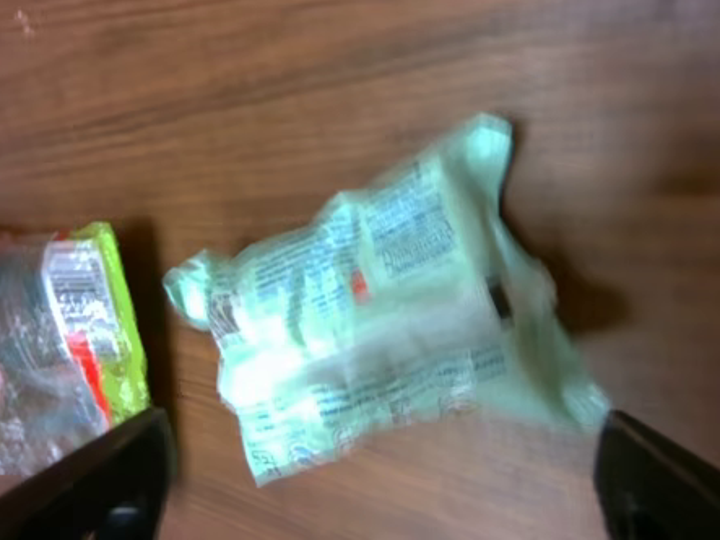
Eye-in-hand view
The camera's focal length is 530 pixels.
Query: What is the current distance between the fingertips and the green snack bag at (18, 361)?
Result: 20.3 centimetres
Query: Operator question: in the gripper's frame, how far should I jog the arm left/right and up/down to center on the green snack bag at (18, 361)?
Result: left 15.6 centimetres, down 6.8 centimetres
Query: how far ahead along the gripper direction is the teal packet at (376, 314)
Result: 5.1 centimetres
